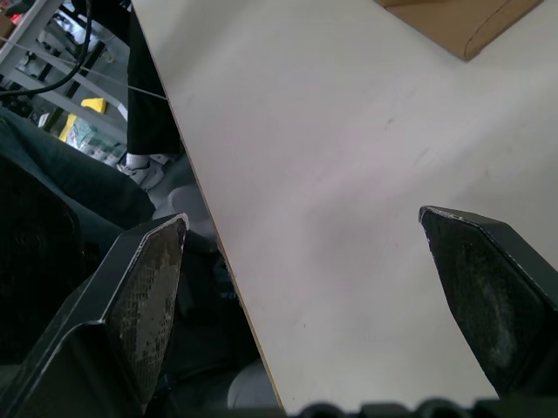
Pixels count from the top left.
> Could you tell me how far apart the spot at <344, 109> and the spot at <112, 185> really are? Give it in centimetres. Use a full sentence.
The 3D distance between the spot at <344, 109> and the spot at <112, 185> comes to 79.9 cm.
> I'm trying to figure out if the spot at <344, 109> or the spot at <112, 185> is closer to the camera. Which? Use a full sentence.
Between the spot at <344, 109> and the spot at <112, 185>, the one closer to the camera is the spot at <344, 109>.
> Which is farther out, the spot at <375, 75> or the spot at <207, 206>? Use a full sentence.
Of the spot at <375, 75> and the spot at <207, 206>, the one farther from the camera is the spot at <207, 206>.
